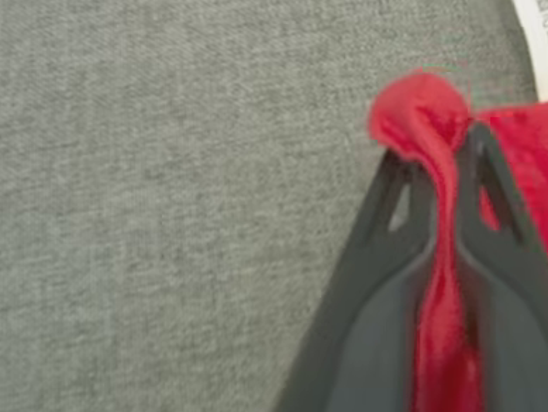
The estimated depth of point (154, 387) from the camera is 11.9 centimetres.
As the crow flies, point (295, 212) to point (154, 387) is 3.5 centimetres.
The estimated depth of point (216, 402) from the camera is 11.6 centimetres.
Along the camera's viewing axis, point (27, 256) is 13.0 centimetres out.
Seen from the camera, point (421, 13) lies at a depth of 13.2 centimetres.
